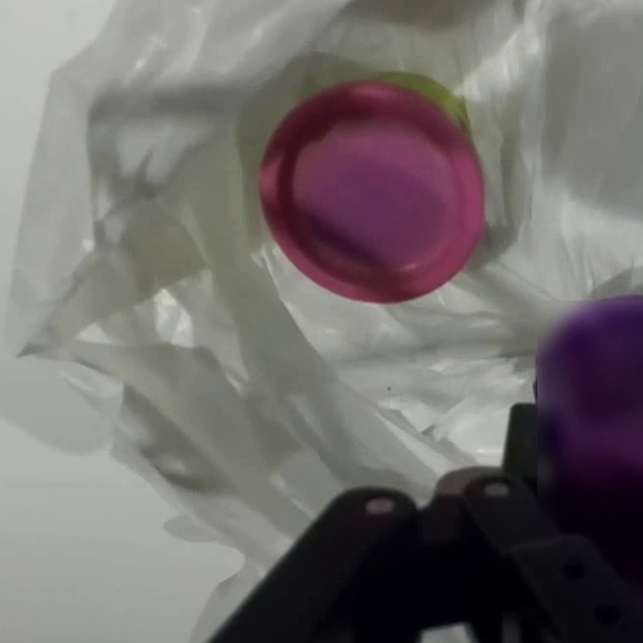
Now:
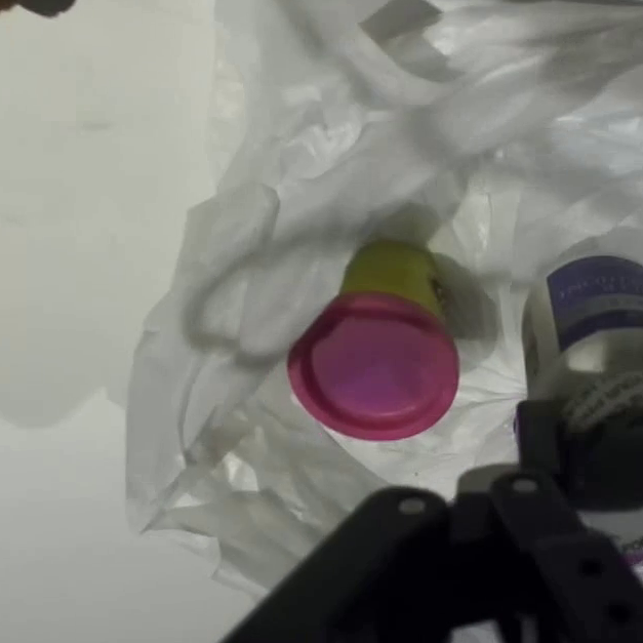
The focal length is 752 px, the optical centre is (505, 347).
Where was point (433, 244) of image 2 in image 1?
[467, 85]
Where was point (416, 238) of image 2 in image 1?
[447, 74]
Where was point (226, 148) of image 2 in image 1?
out of view
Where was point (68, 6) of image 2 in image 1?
out of view
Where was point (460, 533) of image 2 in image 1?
on the gripper
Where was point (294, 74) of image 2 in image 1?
out of view
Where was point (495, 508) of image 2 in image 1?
on the gripper
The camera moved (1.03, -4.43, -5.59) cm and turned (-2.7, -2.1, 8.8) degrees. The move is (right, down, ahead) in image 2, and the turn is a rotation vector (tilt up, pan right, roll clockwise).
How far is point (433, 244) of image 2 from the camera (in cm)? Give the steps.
Same point in image 1: (467, 85)
Lens distortion: small
With the camera's turn undone = (467, 85) rotated by (2.7, 2.1, -8.8) degrees = (451, 52)
Parallax in y = 52 − 244 = -192 px
Pixels from centre = 52 − 347 = -295 px
Depth = (focal length × move down − pixels from centre × move ahead) ÷ parallax = (752 × (-4.43) − (-295) × (-5.59)) ÷ (-192) = (-3331.36 − 1649.05) ÷ (-192) = -4980.41 ÷ (-192) = 25.9 cm
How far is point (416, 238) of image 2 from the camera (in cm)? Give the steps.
Same point in image 1: (447, 74)
Lens distortion: small
With the camera's turn undone = (447, 74) rotated by (2.7, 2.1, -8.8) degrees = (429, 44)
Parallax in y = 44 − 238 = -194 px
Pixels from centre = 44 − 347 = -303 px
Depth = (focal length × move down − pixels from centre × move ahead) ÷ parallax = (752 × (-4.43) − (-303) × (-5.59)) ÷ (-194) = (-3331.36 − 1693.77) ÷ (-194) = -5025.13 ÷ (-194) = 25.9 cm
